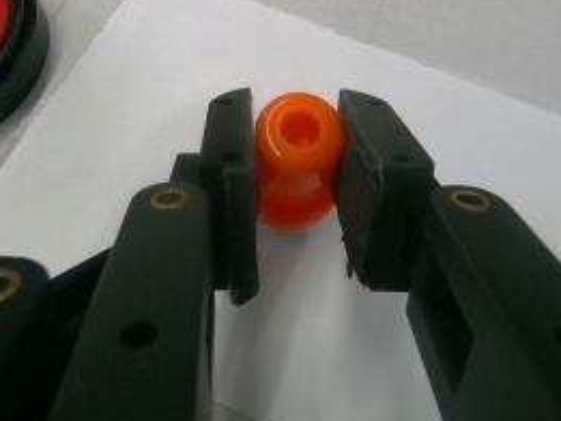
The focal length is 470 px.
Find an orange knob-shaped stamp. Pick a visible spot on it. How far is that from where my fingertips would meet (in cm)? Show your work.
Where the fingertips would meet: pixel (283, 156), depth ≈ 10.8 cm
Orange knob-shaped stamp: pixel (299, 162), depth ≈ 10.0 cm
Ahead = object depth - fingertip depth = 10.0 - 10.8 = -0.8 cm
Right of the fingertips ≈ 0.3 cm
Down from the fingertips ≈ 0.2 cm
Total distance = sqrt(ahead^2 + right^2 + down^2) = sqrt((-0.8)^2 + 0.3^2 + 0.2^2) = 0.9 cm
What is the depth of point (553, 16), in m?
0.149
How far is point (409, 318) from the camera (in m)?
0.085
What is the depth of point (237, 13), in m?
0.143
